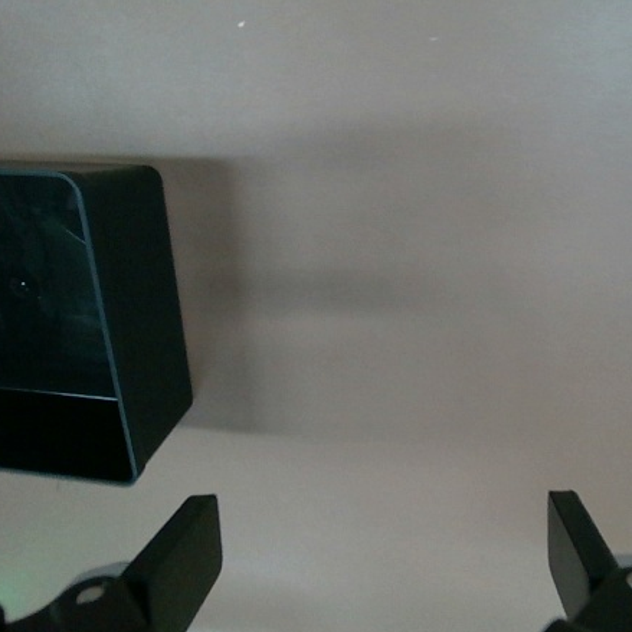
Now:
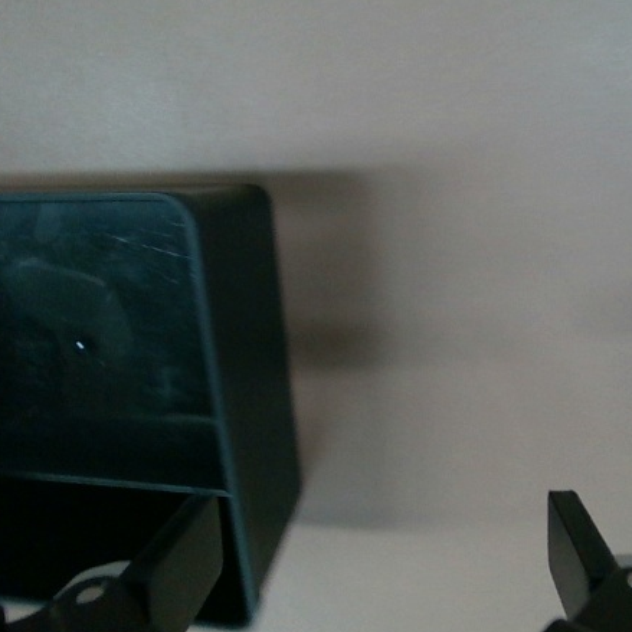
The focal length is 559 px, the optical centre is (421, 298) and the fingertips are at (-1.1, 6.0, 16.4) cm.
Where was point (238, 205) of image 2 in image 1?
[124, 182]
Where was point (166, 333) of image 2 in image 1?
[85, 275]
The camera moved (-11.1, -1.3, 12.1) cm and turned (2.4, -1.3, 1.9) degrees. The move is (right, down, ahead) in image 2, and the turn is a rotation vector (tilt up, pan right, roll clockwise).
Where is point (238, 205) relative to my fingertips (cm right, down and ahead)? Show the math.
Same point in image 1: (124, 182)
Lens distortion: small
With the camera's turn undone = (124, 182) rotated by (-2.4, 1.3, -1.9) degrees = (139, 217)
Disparity in x = 139 − 238 = -99 px
Pixels from centre = 139 − 421 = -282 px
Depth = (focal length × move right − pixels from centre × move ahead) ÷ disparity = (559 × (-11.1) − (-282) × 12.1) ÷ (-99) = (-6204.9 − (-3412.2)) ÷ (-99) = -2792.7 ÷ (-99) = 28.2 cm
Right of the camera = (x − centre x) × depth ÷ focal length = (238 − 421) × 28.2 ÷ 559 = -9.2 cm
Down from the camera = (y − centre y) × depth ÷ focal length = (205 − 298) × 28.2 ÷ 559 = -4.7 cm
Offset = (right, down, depth) − fingertips = (-9.2, -4.7, 28.2) − (-1.1, 6.0, 16.4) = (-8.1, -10.7, 11.8) cm
Would closing now pinch that exact spot? no
